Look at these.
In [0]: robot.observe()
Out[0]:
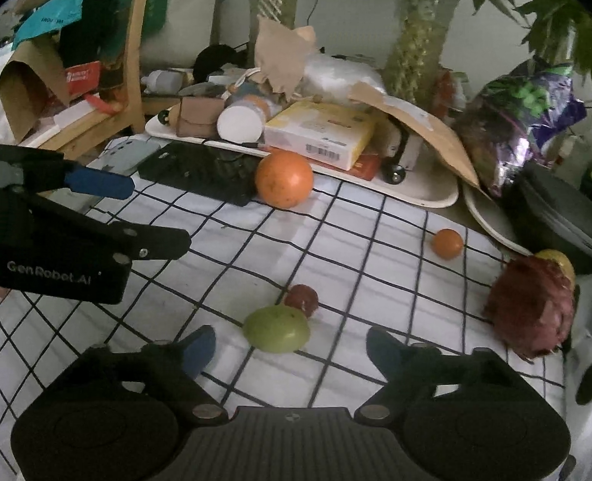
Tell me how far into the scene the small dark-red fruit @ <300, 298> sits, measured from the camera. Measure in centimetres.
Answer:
It's about 17.6 cm away.
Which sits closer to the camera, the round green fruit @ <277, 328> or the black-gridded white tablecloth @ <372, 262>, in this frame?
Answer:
The round green fruit sits closer.
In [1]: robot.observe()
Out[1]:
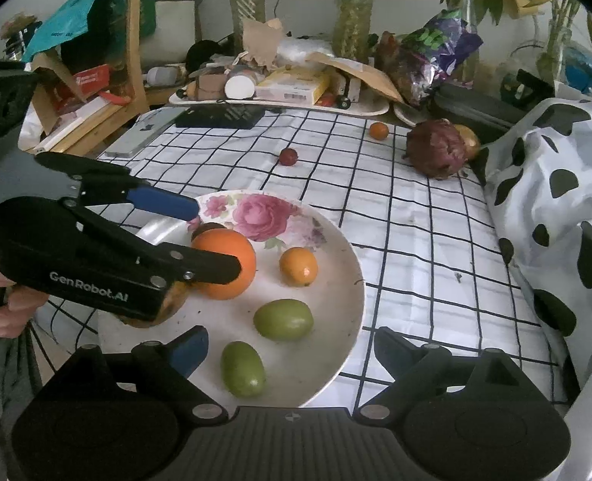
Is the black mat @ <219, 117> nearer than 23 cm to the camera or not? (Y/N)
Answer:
N
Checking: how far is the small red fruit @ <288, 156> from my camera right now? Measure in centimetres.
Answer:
I'd say 32.7 cm.
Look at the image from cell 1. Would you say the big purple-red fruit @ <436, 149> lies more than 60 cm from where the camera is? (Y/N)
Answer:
N
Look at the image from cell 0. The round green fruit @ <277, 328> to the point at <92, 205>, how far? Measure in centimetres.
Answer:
About 24.4 cm apart.
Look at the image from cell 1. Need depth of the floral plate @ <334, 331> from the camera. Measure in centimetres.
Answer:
I'd say 17.2 cm.
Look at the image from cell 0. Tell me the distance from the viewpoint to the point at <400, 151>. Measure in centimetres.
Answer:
30.8 cm.
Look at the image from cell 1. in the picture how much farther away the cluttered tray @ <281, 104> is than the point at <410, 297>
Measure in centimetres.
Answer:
Roughly 22.6 cm.
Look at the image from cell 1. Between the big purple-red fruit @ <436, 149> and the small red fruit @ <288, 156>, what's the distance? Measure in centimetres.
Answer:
About 17.2 cm.
